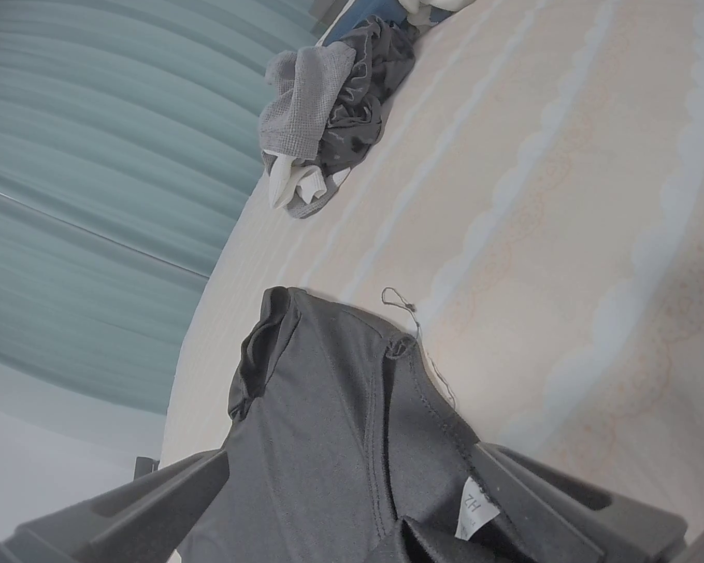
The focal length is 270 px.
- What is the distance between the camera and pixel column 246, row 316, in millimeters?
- ~412 millimeters.
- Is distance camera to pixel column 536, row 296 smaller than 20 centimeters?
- Yep.
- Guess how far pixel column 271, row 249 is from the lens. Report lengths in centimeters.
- ~44.0 centimeters.
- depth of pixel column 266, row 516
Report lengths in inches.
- ~6.5 inches.
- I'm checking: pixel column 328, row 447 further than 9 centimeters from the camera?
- Yep.
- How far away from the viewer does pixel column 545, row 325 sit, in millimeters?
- ~90 millimeters.
